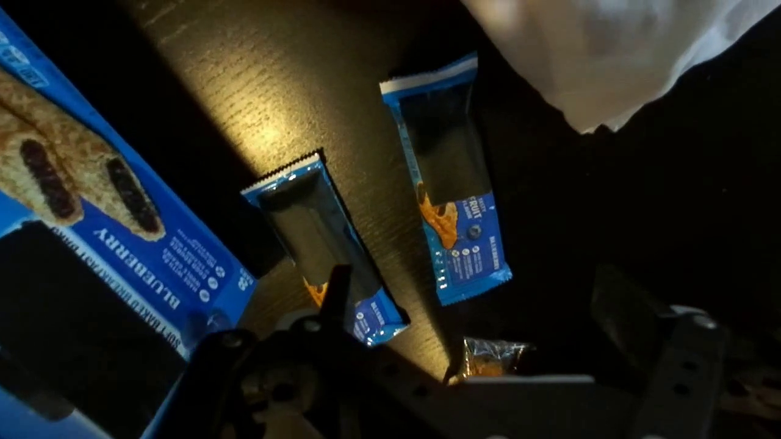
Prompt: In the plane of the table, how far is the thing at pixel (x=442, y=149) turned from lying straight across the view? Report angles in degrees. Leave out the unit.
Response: 75

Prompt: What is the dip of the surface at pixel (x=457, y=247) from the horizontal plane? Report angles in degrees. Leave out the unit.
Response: 2

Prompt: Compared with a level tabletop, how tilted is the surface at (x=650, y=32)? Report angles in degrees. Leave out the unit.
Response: 19

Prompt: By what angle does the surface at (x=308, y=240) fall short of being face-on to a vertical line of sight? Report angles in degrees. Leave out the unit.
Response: 11

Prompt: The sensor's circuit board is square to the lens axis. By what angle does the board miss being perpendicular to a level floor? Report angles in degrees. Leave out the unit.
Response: 64

